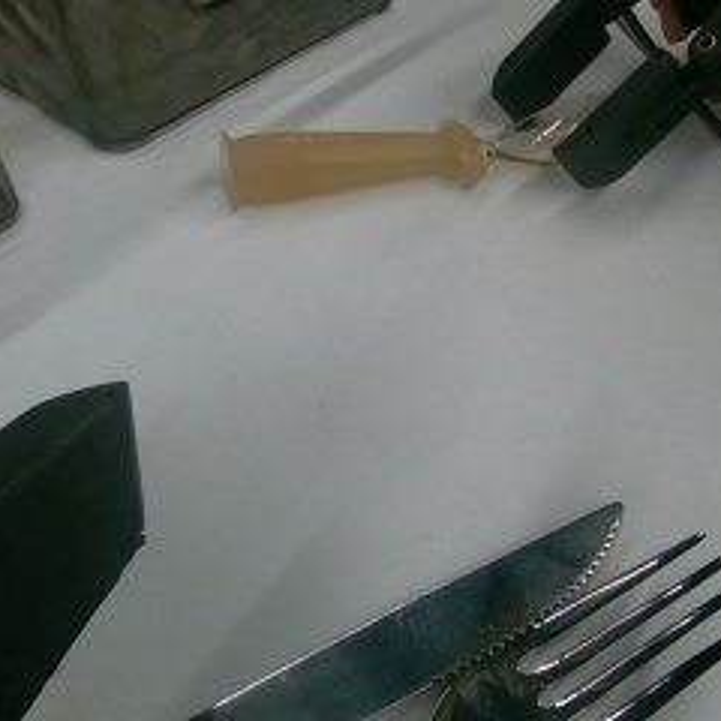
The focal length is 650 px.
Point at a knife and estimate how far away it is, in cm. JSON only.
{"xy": [440, 635], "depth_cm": 12.2}
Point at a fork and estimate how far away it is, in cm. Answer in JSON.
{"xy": [515, 686], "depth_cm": 11.8}
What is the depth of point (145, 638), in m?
0.12
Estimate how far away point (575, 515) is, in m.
0.14
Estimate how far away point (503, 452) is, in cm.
15.1
